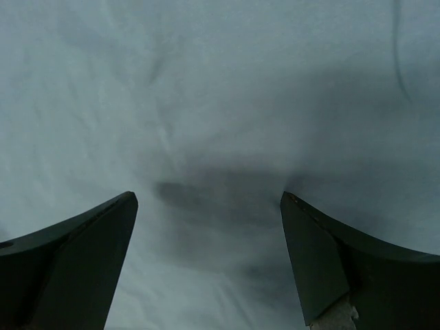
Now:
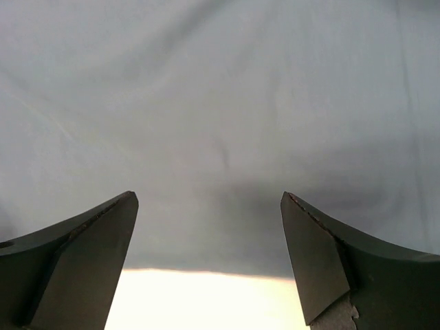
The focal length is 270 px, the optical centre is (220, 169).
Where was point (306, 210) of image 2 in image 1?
on the gripper
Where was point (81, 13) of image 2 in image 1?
out of view
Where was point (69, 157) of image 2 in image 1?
out of view
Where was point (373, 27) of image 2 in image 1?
out of view
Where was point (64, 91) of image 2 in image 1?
out of view
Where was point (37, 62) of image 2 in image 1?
out of view
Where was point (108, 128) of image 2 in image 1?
out of view
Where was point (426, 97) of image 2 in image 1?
out of view
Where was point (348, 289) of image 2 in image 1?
on the gripper
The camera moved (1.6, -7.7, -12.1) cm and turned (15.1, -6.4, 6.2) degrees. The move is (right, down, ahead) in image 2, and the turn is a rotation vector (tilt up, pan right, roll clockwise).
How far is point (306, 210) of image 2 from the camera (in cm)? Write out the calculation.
Same point in image 1: it moves with the camera, so can't triangulate
Depth ≈ 11.3 cm
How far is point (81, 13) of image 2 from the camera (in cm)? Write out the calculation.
Same point in image 1: out of view, so can't triangulate
Depth ≈ 26.8 cm
